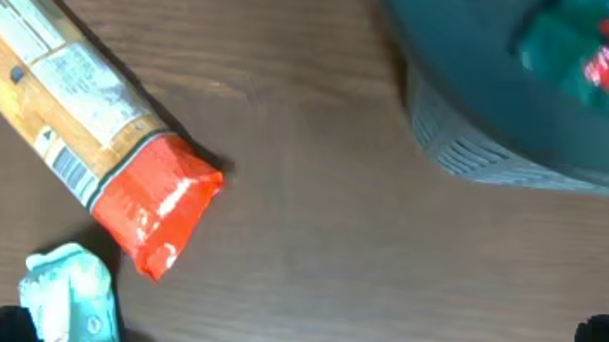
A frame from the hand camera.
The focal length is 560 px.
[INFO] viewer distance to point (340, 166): 41.2 cm.
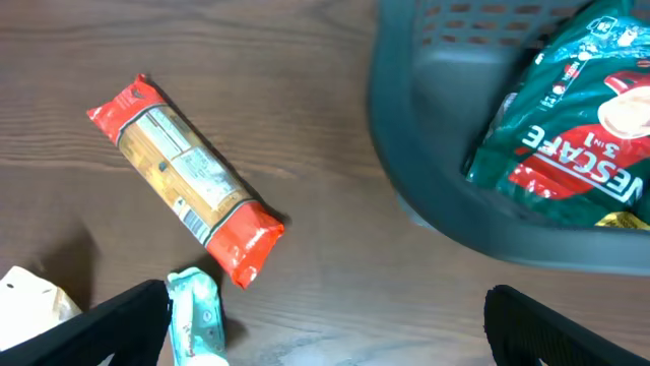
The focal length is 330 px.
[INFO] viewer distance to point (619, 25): 29.3 cm.
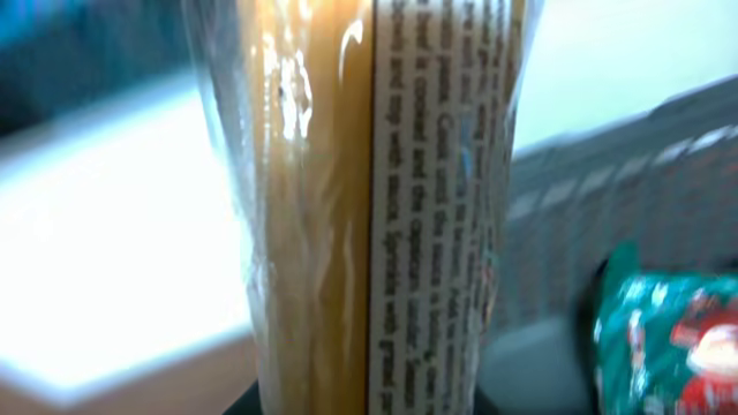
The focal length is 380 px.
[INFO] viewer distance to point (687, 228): 41.5 cm.
